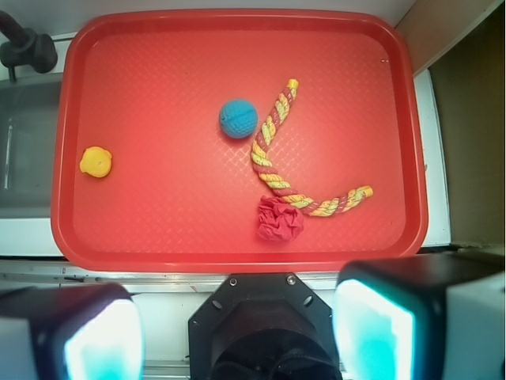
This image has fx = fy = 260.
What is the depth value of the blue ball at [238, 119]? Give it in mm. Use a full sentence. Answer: The distance between the lens and the blue ball at [238, 119] is 257 millimetres.
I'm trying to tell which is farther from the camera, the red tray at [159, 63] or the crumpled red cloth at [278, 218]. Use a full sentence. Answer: Checking the red tray at [159, 63] against the crumpled red cloth at [278, 218], the farther from the camera turns out to be the red tray.
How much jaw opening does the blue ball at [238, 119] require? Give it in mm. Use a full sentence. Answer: The blue ball at [238, 119] has a width of 39 millimetres.
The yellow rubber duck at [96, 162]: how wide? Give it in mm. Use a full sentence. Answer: The yellow rubber duck at [96, 162] measures 30 millimetres across.
